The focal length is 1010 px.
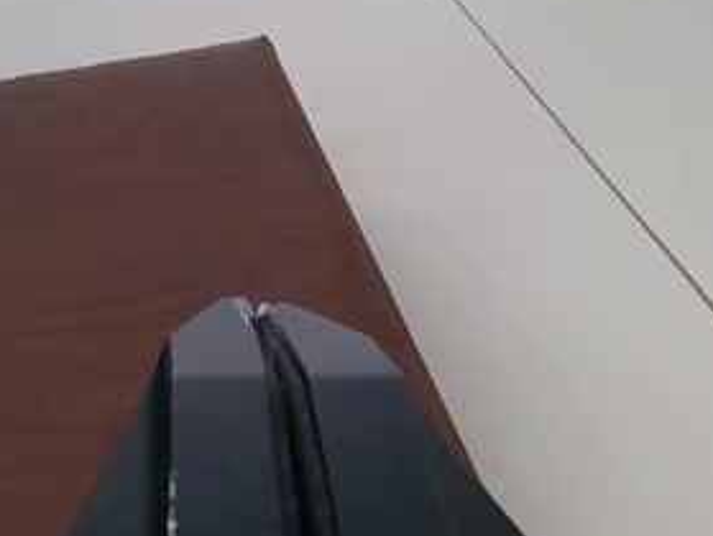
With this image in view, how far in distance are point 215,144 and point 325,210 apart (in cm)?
4.5

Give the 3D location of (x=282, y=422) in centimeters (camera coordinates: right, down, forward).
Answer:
(-0.5, 1.1, 7.3)

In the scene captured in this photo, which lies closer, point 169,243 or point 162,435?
point 162,435

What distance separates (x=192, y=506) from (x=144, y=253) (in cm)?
21.4

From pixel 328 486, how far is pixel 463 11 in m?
0.484

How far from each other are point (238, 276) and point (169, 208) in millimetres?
35

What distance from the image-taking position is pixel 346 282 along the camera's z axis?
0.883 feet

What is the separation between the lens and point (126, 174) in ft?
0.971

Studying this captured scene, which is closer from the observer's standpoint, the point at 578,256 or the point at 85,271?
the point at 85,271

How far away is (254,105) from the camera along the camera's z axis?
1.061 ft

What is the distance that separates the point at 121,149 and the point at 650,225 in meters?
0.204

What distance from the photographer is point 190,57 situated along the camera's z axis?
34.5 cm

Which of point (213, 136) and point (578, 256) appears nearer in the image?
point (213, 136)

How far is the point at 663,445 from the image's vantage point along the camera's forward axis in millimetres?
322

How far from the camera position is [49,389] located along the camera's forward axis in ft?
0.766

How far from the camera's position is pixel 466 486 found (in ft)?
0.237

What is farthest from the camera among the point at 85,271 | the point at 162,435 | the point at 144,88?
the point at 144,88

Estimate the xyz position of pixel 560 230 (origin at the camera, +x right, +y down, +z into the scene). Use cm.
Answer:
(7.5, -1.4, 39.3)

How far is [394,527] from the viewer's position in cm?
6.6

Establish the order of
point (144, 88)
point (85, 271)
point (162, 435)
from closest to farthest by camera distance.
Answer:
point (162, 435), point (85, 271), point (144, 88)

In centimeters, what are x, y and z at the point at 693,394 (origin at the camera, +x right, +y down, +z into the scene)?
(10.4, 4.0, 33.7)

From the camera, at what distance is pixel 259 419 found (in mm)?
71
